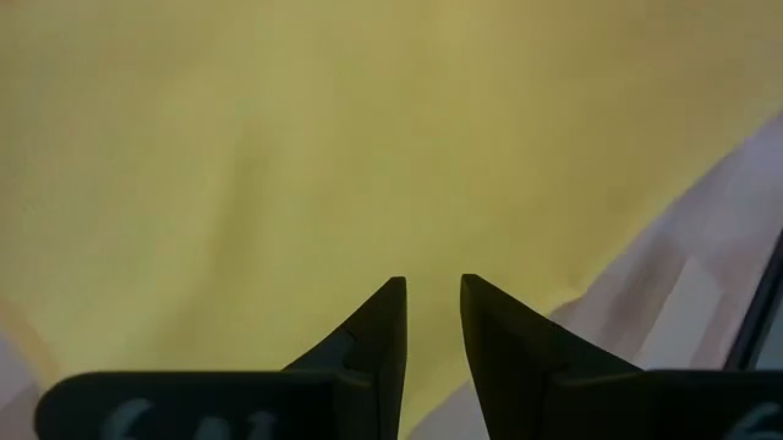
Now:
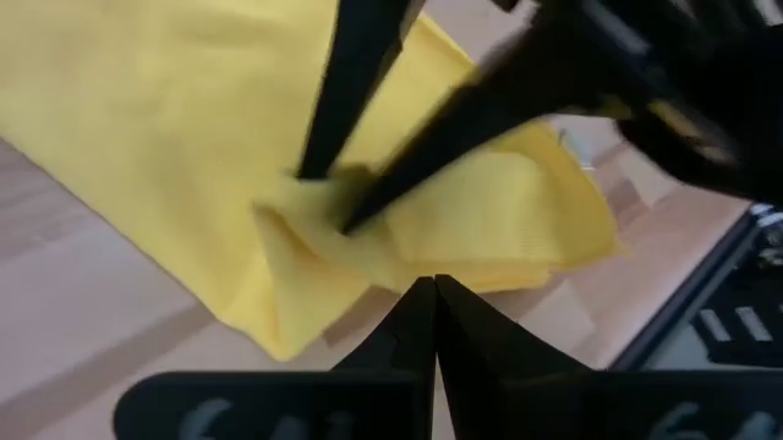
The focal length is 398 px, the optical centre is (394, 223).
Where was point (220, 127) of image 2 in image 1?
[344, 208]
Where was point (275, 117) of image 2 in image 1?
[392, 174]
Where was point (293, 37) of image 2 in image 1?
[376, 61]
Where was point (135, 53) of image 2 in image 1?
[224, 149]
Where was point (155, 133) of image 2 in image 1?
[284, 242]
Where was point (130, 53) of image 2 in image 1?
[219, 151]
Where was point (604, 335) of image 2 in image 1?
[733, 292]
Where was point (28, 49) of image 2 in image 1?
[117, 191]
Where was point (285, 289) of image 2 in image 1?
hidden
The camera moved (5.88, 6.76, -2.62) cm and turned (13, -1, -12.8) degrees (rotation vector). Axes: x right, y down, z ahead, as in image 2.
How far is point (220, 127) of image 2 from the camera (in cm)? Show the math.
In image 1: (344, 208)
Lens distortion: small
Corrected for the turn = (344, 208) rotated by (-13, 1, 12.8) degrees = (345, 288)
Parallax in y = 288 - 127 = 161 px
Pixels from centre = 288 - 223 = 65 px
Depth = (focal length * move down - pixels from centre * move ahead) / parallax = (398 * 6.76 - 65 * (-2.62)) / 161 = (2690.48 - (-170.3)) / 161 = 2860.78 / 161 = 17.8 cm
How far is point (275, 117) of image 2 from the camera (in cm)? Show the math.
In image 1: (392, 174)
Lens distortion: small
Corrected for the turn = (392, 174) rotated by (-13, 1, 12.8) degrees = (400, 266)
Parallax in y = 266 - 117 = 149 px
Pixels from centre = 266 - 223 = 43 px
Depth = (focal length * move down - pixels from centre * move ahead) / parallax = (398 * 6.76 - 43 * (-2.62)) / 149 = (2690.48 - (-112.66)) / 149 = 2803.14 / 149 = 18.8 cm
